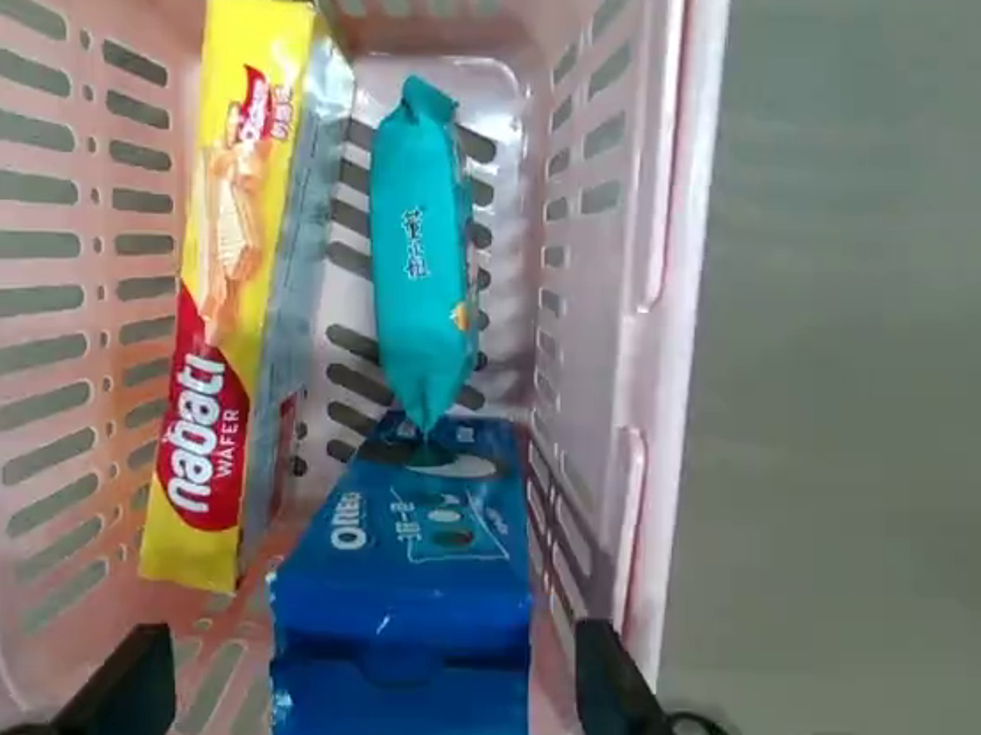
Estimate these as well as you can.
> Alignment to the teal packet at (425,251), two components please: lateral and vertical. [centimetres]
right 1.1cm; up 9.3cm
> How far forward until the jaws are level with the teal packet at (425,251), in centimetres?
11.4cm
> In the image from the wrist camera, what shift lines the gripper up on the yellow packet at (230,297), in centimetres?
left 5.0cm; up 7.5cm
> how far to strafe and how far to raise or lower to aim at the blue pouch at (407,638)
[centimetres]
right 0.6cm; down 0.1cm
